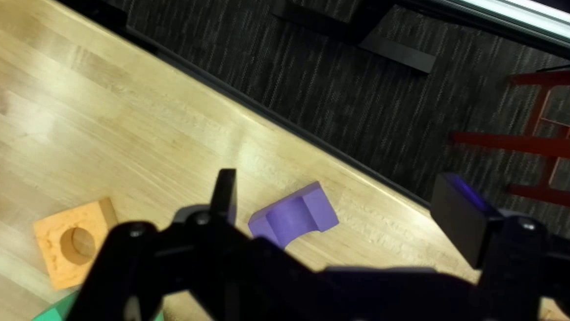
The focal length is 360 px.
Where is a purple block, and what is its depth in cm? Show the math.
Pixel: (299, 214)
Edges: (281, 200), (300, 235)
Apparent size = √((300 - 281)² + (235 - 200)²) = 40 px
True size ≈ 3.8 cm
Distance from the camera = focal length × true size / apparent size = 360 × 3.8 / 40 = 34.2 cm
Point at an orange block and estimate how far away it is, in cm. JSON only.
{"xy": [90, 217], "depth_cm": 36.1}
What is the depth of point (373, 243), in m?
0.358
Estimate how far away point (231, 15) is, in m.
1.340
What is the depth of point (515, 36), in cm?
43.1
